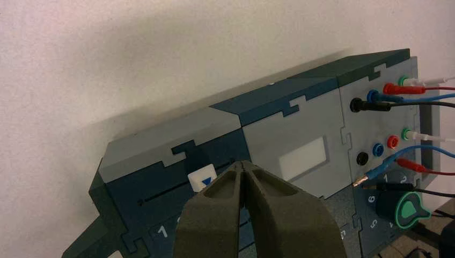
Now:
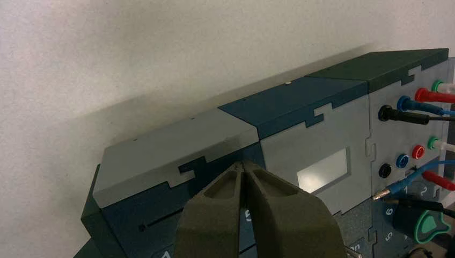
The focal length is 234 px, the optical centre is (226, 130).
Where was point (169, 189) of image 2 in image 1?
[164, 168]
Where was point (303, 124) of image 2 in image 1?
[280, 113]
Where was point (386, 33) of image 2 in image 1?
[361, 39]
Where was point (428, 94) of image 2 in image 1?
[394, 88]
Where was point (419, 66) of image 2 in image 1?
[384, 63]
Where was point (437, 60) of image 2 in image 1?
[400, 59]
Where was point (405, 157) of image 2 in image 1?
[380, 146]
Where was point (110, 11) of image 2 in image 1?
[114, 25]
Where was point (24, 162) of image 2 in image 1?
[37, 156]
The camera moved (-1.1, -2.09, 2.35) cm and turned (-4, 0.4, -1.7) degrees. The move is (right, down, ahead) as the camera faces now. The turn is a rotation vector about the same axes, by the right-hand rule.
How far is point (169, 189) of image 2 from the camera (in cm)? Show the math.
Same point in image 1: (164, 168)
Lens distortion: small
Corrected for the turn = (164, 168) rotated by (4, -0.4, 1.7) degrees = (162, 150)
Shift in y = 150 - 189 = -39 px
Pixels from centre = 150 - 130 = 20 px
Depth = (focal length · move down - pixels from centre · move ahead) / shift = (234 · (-2.09) - 20 · 2.35) / (-39) = (-489.06 - 47) / (-39) = -536.06 / (-39) = 13.7 cm
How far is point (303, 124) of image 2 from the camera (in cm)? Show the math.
Same point in image 1: (280, 113)
Lens distortion: small
Corrected for the turn = (280, 113) rotated by (4, -0.4, 1.7) degrees = (279, 98)
Shift in y = 98 - 124 = -26 px
Pixels from centre = 98 - 130 = -32 px
Depth = (focal length · move down - pixels from centre · move ahead) / shift = (234 · (-2.09) - (-32) · 2.35) / (-26) = (-489.06 - (-75.2)) / (-26) = -413.86 / (-26) = 15.9 cm
